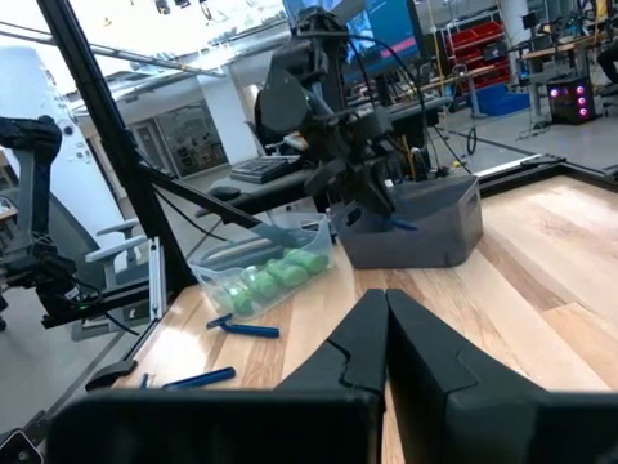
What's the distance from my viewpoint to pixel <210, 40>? About 483.4 cm.
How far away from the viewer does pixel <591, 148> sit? The camera is 300.2 cm from pixel <591, 148>.
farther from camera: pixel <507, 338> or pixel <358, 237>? Pixel <358, 237> is farther.
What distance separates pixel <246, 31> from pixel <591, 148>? About 379.6 cm apart.
